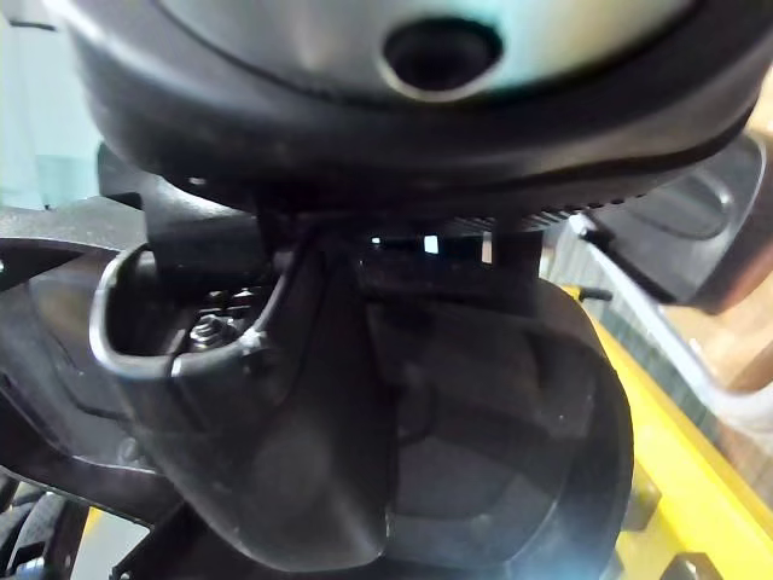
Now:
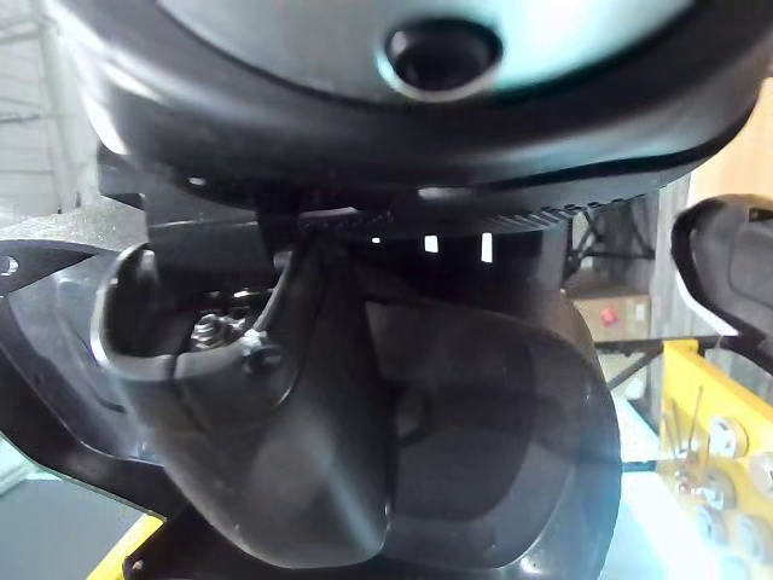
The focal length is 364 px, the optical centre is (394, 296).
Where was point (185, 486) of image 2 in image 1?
on the gripper
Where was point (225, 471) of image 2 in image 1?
on the gripper
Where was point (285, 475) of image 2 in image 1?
moved
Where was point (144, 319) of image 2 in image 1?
on the gripper
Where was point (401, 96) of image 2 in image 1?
moved
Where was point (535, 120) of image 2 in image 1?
on the gripper
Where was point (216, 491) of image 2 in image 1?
on the gripper
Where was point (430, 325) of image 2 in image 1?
moved
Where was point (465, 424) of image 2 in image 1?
moved
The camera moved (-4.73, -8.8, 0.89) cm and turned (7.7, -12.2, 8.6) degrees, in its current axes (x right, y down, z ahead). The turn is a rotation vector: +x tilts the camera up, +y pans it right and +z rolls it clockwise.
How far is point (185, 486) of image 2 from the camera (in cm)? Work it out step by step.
Match in image 1: it moves with the camera, so can't triangulate
Estimated depth ≈ 8.4 cm
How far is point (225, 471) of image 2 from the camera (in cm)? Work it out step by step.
Match in image 1: it moves with the camera, so can't triangulate
Estimated depth ≈ 8.0 cm
